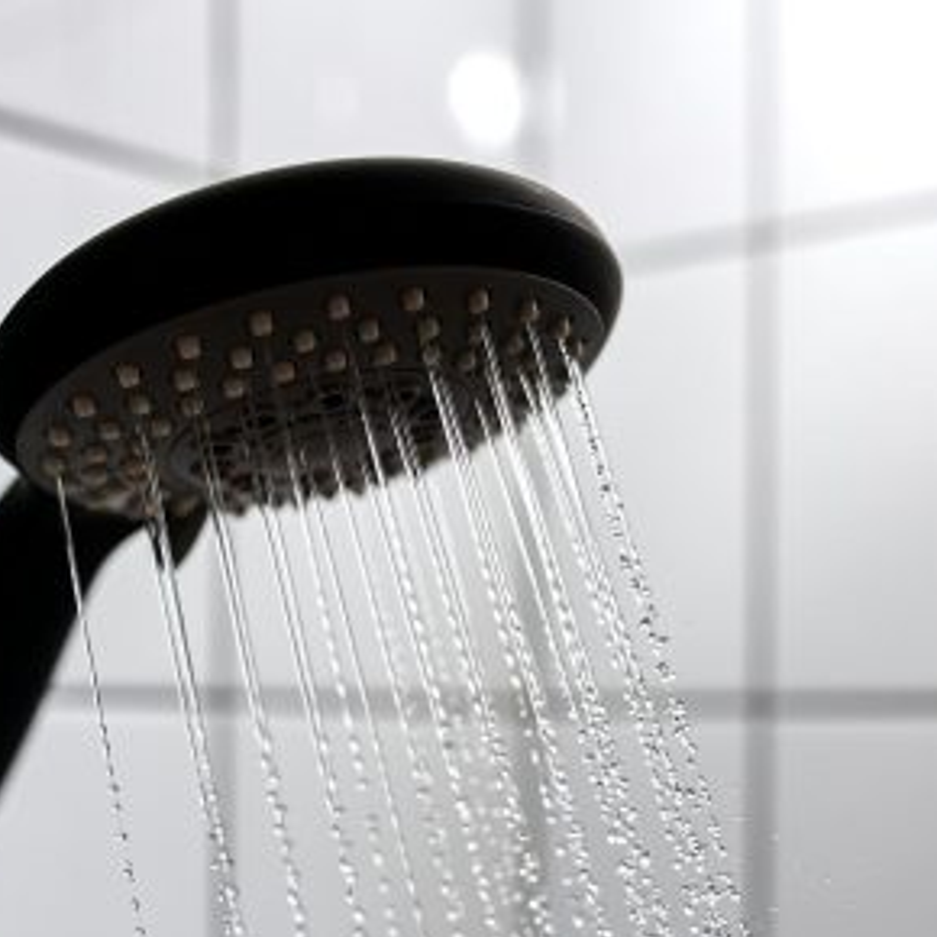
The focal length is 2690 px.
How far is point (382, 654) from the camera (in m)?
0.792
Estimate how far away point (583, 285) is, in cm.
45.1
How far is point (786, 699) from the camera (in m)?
0.805
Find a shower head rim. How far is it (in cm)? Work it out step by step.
Pixel: (285, 256)
Edges: (1, 321), (563, 198)
Apparent span = √((563 - 1)² + (321 - 198)²) = 575 px
Real span ≈ 9.2 cm
Distance = focal length · real span / apparent span = 2690 · 9.2 / 575 = 43.0 cm
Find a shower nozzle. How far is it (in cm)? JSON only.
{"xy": [176, 441], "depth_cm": 45.7}
